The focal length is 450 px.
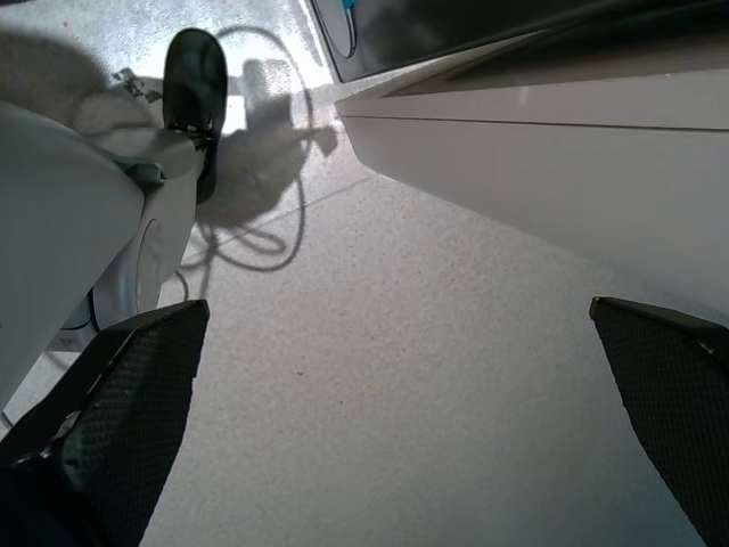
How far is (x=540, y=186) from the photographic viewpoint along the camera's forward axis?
0.794 ft

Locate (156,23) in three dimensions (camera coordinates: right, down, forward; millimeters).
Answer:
(-232, -281, 499)

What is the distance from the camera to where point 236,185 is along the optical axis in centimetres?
57.9

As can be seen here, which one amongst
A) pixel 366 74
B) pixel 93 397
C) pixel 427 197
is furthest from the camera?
pixel 427 197

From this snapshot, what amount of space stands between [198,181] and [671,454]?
53.6cm

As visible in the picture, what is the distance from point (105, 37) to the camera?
0.487 meters

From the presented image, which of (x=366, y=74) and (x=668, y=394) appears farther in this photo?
(x=366, y=74)

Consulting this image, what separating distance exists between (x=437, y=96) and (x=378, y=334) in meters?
0.462

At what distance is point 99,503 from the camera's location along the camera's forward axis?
0.065 m

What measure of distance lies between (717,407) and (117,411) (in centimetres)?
9.2

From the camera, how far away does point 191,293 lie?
0.599 metres

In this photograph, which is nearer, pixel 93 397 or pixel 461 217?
pixel 93 397

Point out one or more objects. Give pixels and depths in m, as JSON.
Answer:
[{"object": "pale panel", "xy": [546, 171], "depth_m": 0.231}]

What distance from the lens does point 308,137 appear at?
58.7 cm

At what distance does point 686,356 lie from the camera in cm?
7.2

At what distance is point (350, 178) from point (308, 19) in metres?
0.202

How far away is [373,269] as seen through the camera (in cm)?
67.4

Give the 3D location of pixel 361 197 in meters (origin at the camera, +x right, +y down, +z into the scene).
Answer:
(-0.001, -0.105, 0.635)
